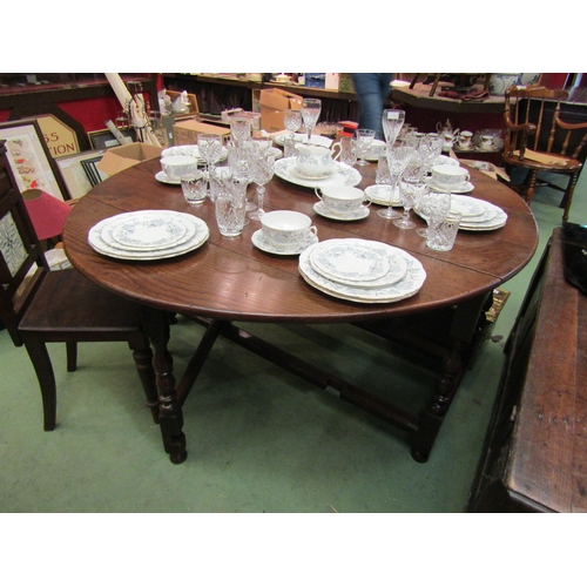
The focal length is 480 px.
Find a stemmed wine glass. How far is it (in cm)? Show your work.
Pixel: (395, 173)
Endpoints: (388, 217), (400, 144)
Apparent size = √((400 - 388)² + (217 - 144)²) = 74 px
Physical size ≈ 19.3 cm
Distance from the camera = focal length × physical size / apparent size = 480 × 19.3 / 74 = 125.2 cm
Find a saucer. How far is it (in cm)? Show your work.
Pixel: (281, 251)
Endpoints: (252, 242), (315, 243)
Apparent size = √((315 - 252)² + (243 - 242)²) = 63 px
Physical size ≈ 14.5 cm
Distance from the camera = focal length × physical size / apparent size = 480 × 14.5 / 63 = 110.5 cm
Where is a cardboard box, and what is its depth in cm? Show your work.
Pixel: (127, 156)
Endpoints: (96, 166), (160, 147)
Apparent size = √((160 - 96)² + (166 - 147)²) = 67 px
Physical size ≈ 29.7 cm
Distance from the camera = focal length × physical size / apparent size = 480 × 29.7 / 67 = 212.8 cm
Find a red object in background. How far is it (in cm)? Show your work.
Pixel: (46, 213)
Endpoints: (31, 189), (59, 234)
Apparent size = √((59 - 31)² + (234 - 189)²) = 53 px
Physical size ≈ 20.3 cm
Distance from the camera = focal length × physical size / apparent size = 480 × 20.3 / 53 = 183.8 cm
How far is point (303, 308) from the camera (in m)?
0.941
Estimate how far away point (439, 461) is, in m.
1.408
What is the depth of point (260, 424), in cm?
149.2
